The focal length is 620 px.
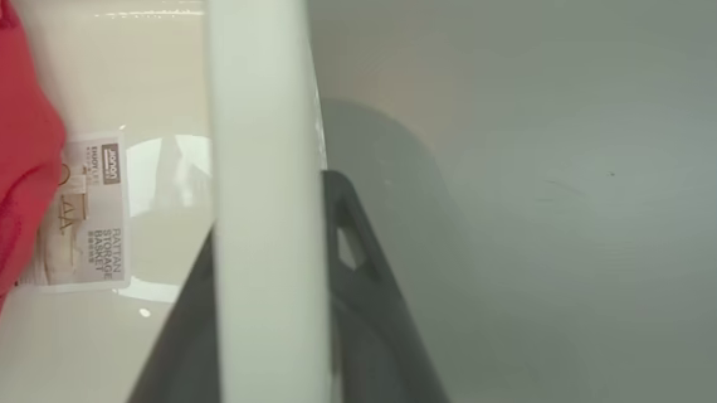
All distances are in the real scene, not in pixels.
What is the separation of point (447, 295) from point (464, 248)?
1.6 centimetres

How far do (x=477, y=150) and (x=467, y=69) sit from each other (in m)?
0.027

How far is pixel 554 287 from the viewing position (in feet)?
0.661

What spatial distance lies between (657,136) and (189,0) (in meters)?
0.167

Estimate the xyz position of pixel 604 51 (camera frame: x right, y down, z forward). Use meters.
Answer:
(0.077, -0.048, 0.200)

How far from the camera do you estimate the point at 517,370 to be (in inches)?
8.05

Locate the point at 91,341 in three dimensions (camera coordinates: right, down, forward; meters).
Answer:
(-0.100, 0.052, 0.227)

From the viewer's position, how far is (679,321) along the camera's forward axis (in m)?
0.196

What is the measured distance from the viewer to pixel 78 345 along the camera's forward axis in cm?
22.8

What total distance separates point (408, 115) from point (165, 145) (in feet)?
0.299

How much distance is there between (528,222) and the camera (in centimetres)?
20.3

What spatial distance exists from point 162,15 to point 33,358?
0.453 ft

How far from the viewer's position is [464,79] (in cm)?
20.9

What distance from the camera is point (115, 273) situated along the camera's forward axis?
227 mm

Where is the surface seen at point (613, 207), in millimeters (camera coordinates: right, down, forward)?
(78, 1, 199)

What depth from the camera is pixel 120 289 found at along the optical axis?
0.745 feet

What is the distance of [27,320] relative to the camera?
228 mm

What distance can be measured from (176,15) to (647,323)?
19.1cm
